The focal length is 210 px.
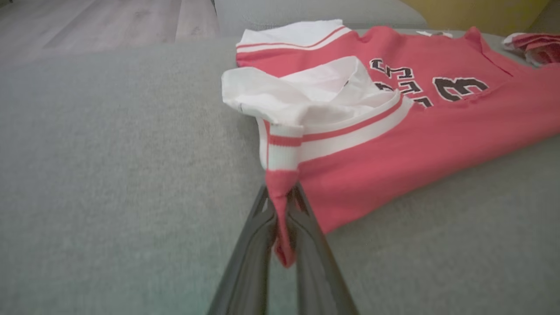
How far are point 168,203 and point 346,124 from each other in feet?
0.402

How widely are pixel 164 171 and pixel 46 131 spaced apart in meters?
0.121

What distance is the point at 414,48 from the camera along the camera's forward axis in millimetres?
269

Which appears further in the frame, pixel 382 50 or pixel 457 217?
pixel 382 50

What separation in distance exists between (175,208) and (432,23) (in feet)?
2.757

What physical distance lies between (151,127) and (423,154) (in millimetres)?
202

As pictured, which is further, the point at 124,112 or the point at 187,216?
the point at 124,112

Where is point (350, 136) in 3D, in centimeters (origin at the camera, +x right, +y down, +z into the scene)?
(4.5, -1.9, 13.6)

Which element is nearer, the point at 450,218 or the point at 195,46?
the point at 450,218

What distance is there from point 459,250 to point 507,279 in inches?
1.30

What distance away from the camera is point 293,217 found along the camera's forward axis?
76 mm

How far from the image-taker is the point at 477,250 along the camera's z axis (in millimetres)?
130

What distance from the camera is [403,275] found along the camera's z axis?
0.120 meters

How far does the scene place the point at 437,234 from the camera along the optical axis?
0.133m

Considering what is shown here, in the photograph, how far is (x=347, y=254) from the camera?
0.123 m

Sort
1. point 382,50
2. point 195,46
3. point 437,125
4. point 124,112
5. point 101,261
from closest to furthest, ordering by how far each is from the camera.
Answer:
point 101,261
point 437,125
point 124,112
point 382,50
point 195,46

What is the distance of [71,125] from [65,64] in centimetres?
14.4

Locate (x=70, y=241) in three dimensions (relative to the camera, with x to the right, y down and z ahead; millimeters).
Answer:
(-120, 43, 116)

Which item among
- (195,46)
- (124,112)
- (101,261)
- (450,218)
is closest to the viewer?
(101,261)

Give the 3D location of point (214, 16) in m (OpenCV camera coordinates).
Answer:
(-0.458, -1.050, 1.458)

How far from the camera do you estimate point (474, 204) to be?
0.483ft

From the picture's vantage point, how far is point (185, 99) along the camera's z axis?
0.194 metres

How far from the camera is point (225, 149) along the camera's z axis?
0.524 feet
